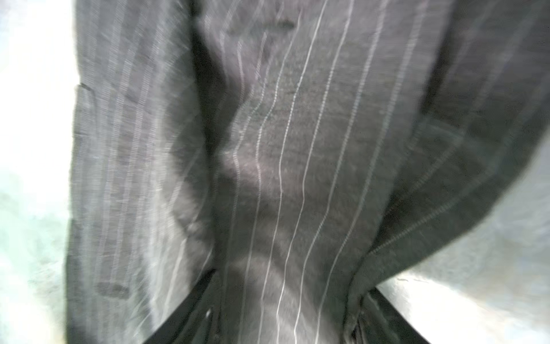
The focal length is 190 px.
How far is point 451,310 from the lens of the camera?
0.097 metres

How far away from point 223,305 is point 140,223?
9.3 cm

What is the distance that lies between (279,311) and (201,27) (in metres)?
0.150

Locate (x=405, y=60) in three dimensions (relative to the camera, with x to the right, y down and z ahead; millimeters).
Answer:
(50, -41, 78)

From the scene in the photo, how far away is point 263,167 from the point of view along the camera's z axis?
10.3cm

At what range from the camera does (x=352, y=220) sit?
0.295 ft

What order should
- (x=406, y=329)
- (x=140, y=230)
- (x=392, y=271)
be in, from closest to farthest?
(x=406, y=329), (x=392, y=271), (x=140, y=230)

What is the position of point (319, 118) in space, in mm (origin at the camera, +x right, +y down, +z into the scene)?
(18, -22, 91)

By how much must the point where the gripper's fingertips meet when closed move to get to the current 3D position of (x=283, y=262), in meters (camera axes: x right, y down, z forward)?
(0.002, -0.004, 0.009)

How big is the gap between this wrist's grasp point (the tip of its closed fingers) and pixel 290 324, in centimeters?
2.7

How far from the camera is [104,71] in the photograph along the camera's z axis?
0.149 metres

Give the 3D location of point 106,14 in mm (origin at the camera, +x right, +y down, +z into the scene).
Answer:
(-130, -107, 143)

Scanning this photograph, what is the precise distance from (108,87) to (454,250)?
0.246 m

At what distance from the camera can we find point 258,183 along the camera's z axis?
4.13 inches

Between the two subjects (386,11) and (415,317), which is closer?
(386,11)

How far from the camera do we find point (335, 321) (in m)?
0.090

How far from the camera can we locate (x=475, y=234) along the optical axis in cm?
9.2

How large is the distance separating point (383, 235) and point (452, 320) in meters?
0.059

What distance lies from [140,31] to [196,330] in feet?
0.541

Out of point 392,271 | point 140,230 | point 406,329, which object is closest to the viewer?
point 406,329

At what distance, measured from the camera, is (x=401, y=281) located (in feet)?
0.334

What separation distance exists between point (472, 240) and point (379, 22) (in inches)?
4.04

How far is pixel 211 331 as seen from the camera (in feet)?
0.277

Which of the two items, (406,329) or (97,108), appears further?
(97,108)

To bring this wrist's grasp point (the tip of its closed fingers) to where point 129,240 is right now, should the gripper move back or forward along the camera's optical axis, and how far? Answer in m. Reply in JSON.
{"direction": "forward", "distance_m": 0.058}

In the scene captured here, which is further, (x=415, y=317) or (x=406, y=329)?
(x=415, y=317)

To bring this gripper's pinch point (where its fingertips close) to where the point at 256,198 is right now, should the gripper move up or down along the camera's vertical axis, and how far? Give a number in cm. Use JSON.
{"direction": "up", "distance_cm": 3.6}
